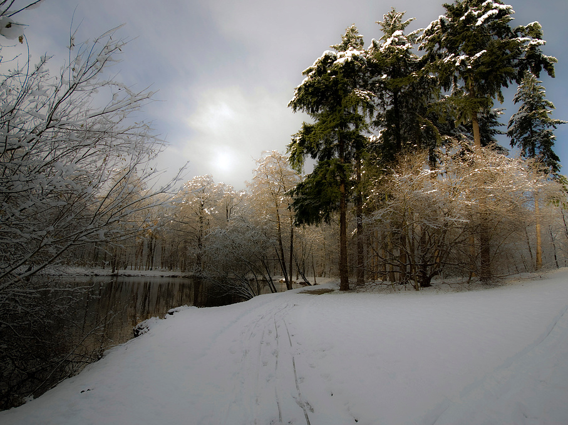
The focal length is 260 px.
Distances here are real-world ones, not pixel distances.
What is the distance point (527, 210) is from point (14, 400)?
60.6 feet

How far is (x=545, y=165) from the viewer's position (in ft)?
56.6

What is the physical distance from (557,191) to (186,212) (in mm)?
29819

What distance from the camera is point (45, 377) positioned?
533 centimetres

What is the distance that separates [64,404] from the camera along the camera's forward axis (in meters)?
3.65

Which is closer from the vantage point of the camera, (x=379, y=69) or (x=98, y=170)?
(x=98, y=170)

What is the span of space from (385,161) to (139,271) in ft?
120

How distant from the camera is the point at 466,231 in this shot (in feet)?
37.7

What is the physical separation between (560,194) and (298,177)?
1628 cm

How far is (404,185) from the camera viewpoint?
37.4ft

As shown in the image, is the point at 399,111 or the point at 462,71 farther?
the point at 399,111

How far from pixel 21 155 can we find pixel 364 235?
1251 centimetres

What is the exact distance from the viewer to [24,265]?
315 cm

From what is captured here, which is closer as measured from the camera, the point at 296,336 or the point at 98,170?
the point at 98,170

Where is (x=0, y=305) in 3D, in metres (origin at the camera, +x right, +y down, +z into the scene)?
(-4.80, 1.57, 4.32)

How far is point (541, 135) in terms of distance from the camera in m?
17.9

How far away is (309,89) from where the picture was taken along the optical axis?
14.6 metres

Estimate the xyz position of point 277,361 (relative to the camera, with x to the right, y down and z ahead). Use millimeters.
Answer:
(-124, 2837, 4951)

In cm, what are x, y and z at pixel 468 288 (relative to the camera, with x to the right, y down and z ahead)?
(754, 313, 1086)

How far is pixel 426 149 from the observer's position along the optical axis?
46.4ft

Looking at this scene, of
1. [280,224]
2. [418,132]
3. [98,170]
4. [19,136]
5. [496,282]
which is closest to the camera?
[19,136]

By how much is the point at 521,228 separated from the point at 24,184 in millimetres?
17130

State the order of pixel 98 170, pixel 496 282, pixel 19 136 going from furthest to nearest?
1. pixel 496 282
2. pixel 98 170
3. pixel 19 136
